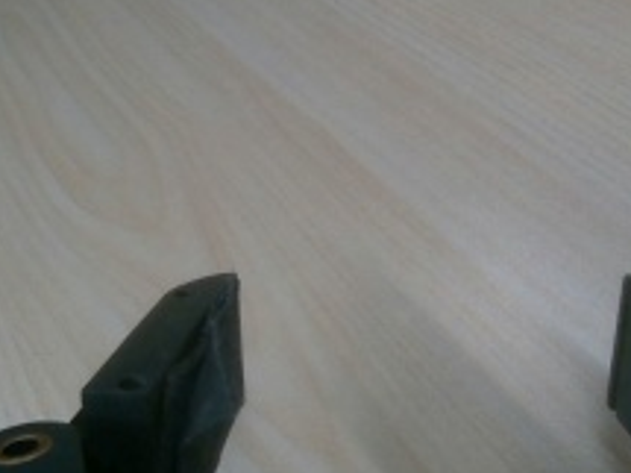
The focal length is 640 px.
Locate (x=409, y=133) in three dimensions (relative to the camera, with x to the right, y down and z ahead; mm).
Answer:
(23, -25, 154)

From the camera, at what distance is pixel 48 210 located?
0.183m

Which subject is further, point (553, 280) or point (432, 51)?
point (432, 51)

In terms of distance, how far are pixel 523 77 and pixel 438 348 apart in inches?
2.76

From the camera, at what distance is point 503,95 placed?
0.151 m

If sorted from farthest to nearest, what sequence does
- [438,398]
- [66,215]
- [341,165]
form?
[66,215] > [341,165] > [438,398]

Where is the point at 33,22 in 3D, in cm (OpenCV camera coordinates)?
(-9.5, -7.3, 23.0)

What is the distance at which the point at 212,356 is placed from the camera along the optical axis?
8.4 centimetres

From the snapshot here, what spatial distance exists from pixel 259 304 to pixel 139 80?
8.9 cm

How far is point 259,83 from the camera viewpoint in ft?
0.589

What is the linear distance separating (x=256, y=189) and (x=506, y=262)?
0.213ft

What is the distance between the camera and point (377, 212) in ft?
0.481

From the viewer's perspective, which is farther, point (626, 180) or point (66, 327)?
point (66, 327)

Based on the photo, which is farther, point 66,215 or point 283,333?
point 66,215

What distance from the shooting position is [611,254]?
0.405 ft

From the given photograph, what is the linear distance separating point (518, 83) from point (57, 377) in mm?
130

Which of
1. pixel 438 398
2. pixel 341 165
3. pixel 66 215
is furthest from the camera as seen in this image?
pixel 66 215

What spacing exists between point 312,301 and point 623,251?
6.6 cm

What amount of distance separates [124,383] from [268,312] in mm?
76

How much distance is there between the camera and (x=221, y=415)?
0.088m

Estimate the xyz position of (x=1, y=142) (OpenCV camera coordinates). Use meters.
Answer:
(-0.095, -0.028, 0.204)

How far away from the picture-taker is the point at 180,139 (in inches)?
7.06

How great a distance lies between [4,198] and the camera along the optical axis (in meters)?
0.191
